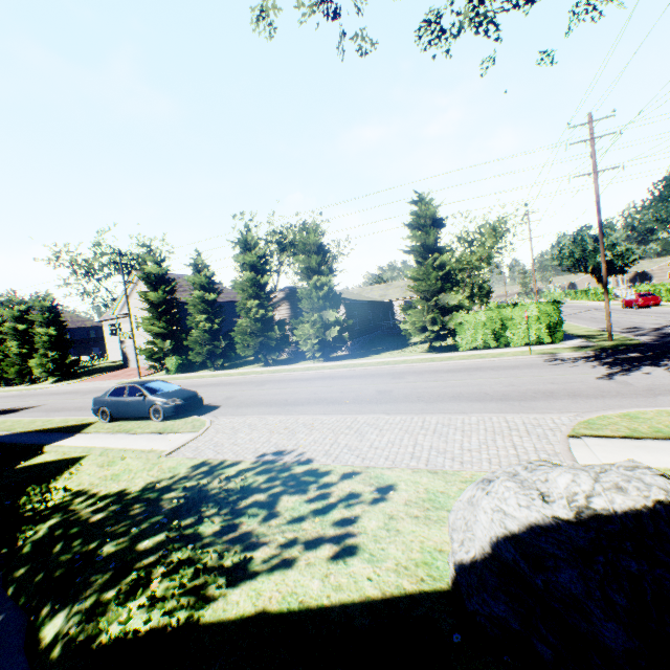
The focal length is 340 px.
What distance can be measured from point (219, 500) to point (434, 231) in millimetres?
20995

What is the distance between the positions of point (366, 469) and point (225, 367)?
2504 centimetres

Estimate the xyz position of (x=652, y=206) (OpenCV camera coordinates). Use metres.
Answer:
(74.16, -29.93, 78.19)

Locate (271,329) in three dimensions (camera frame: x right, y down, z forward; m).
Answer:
(-5.38, -0.49, 28.47)

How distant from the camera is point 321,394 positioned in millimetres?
14930

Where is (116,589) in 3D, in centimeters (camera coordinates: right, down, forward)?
(-304, 356, 467)

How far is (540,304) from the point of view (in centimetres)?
2067

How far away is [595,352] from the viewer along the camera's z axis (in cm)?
1592

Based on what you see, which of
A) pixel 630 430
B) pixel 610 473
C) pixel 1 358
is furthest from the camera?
pixel 1 358

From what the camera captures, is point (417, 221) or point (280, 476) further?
point (417, 221)

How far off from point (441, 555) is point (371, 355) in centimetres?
2192

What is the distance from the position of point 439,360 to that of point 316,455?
12673 mm

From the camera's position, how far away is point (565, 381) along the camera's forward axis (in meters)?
11.8

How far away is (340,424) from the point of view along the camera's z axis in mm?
10211

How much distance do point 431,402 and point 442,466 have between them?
467 centimetres

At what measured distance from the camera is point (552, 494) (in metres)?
3.70

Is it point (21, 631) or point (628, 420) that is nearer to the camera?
point (21, 631)

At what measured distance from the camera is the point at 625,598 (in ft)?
9.26

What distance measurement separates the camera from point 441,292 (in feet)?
73.4

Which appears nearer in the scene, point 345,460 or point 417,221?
point 345,460

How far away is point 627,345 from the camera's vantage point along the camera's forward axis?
16.1 m

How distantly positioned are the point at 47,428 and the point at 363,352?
68.9ft

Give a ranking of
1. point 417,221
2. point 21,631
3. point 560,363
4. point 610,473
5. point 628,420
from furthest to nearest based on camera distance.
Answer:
point 417,221, point 560,363, point 628,420, point 21,631, point 610,473
